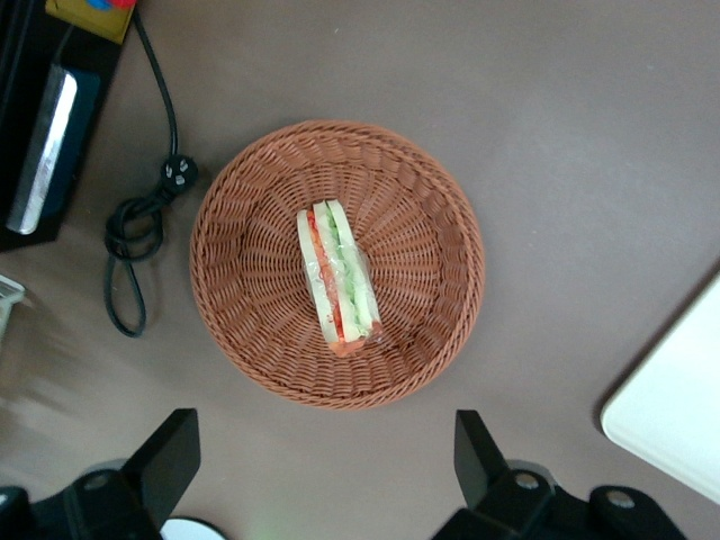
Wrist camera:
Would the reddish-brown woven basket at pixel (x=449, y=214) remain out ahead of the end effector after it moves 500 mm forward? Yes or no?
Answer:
no
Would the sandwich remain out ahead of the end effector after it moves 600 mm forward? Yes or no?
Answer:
no
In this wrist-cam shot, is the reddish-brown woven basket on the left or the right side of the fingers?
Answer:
right
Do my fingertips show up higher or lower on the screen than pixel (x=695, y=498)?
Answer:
higher
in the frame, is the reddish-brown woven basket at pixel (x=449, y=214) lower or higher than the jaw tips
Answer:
higher
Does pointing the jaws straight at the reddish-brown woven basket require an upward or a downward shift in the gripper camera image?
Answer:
up
